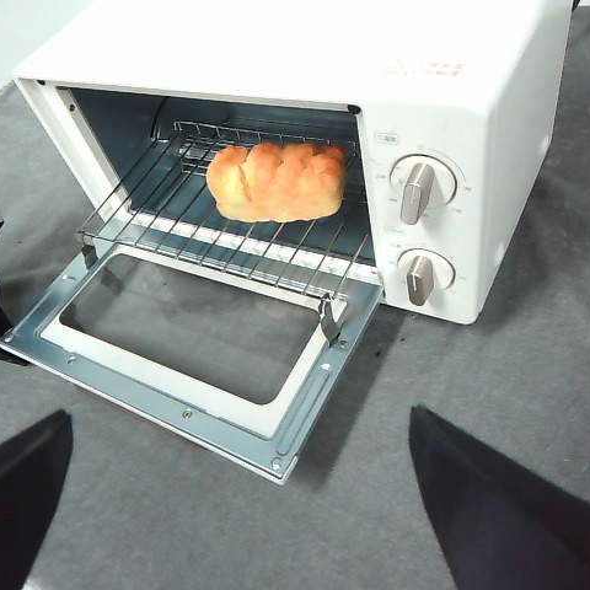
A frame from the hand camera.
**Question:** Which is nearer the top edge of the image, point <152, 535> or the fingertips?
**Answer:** the fingertips

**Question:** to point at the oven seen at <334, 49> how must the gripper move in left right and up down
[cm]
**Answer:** 5.5 cm to the right and 8.7 cm up

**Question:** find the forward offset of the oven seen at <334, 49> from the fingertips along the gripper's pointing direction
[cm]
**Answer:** 24.6 cm

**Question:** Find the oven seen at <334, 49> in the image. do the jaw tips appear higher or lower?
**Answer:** lower

